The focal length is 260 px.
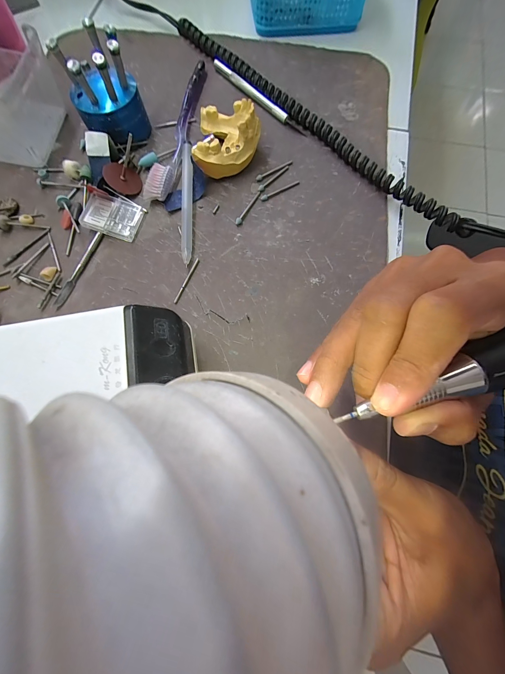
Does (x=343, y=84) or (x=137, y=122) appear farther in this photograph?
(x=343, y=84)

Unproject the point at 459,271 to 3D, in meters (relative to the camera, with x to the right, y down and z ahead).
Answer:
(0.090, -0.029, 0.116)

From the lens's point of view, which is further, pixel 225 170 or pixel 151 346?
pixel 225 170

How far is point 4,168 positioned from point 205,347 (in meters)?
0.270

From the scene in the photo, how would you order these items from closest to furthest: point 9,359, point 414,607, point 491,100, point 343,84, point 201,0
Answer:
point 414,607
point 9,359
point 343,84
point 201,0
point 491,100

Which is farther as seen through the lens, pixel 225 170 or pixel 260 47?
pixel 260 47

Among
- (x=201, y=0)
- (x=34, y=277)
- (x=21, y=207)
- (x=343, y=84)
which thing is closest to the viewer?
(x=34, y=277)

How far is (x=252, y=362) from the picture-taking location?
0.205 m

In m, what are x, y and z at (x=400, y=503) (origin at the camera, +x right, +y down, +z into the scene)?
(0.062, 0.070, 0.111)

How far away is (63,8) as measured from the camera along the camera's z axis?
359 millimetres

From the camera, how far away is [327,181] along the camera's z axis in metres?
0.255

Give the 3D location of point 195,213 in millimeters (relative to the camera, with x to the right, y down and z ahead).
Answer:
(-53, -114, 246)

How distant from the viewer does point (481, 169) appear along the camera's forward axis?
1.320 meters

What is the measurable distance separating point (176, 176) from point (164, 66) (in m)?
0.161

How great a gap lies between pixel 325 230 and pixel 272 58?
235 millimetres

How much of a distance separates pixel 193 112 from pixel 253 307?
0.232m

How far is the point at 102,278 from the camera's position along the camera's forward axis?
227 mm

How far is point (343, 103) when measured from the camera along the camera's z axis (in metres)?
0.286

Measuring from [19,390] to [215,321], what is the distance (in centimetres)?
12.5

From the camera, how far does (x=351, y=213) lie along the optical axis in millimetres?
243

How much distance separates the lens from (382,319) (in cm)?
10.7

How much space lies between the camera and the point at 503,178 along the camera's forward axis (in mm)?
1344

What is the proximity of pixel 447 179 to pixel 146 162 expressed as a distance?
161.0 cm
